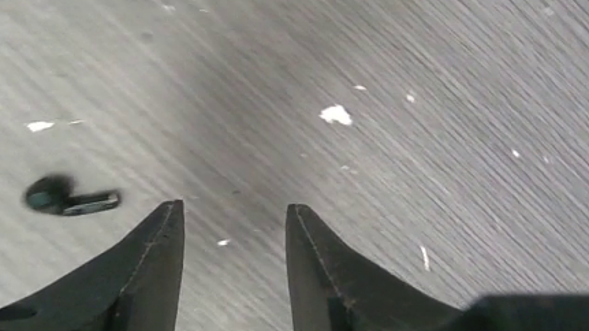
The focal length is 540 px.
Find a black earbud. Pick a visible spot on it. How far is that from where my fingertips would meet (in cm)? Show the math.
Where the fingertips would meet: at (233, 214), depth ≈ 14.9 cm
Black earbud: at (49, 194), depth ≈ 19.7 cm
Forward = object depth - fingertip depth = 19.7 - 14.9 = 4.8 cm
Right of the fingertips ≈ -6.8 cm
Down from the fingertips ≈ -0.1 cm
Distance = √(forward² + right² + down²) = √(4.8² + (-6.8)² + (-0.1)²) = 8.3 cm
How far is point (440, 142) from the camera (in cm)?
19.5
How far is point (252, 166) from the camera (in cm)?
19.6
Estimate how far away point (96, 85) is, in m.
0.19
